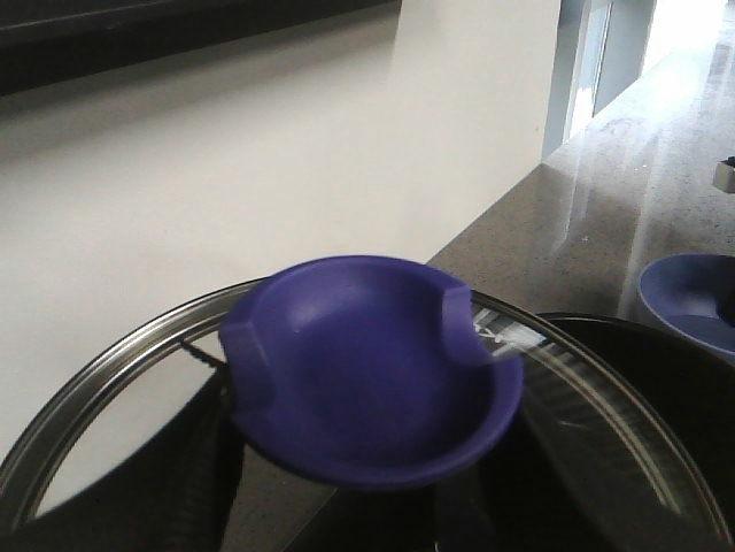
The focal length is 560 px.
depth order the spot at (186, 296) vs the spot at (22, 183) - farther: spot at (186, 296)
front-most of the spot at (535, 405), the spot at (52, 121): spot at (535, 405)
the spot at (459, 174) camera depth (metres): 0.662
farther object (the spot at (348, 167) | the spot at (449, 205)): spot at (449, 205)
